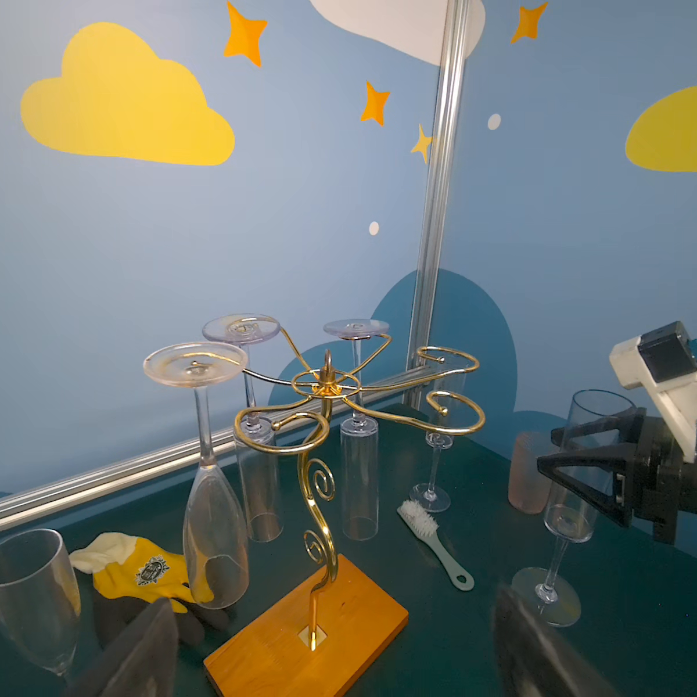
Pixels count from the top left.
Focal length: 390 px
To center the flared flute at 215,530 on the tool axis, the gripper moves 9.3 centimeters left and 15.7 centimeters down.
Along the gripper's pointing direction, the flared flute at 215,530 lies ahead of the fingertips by 18.3 centimeters.
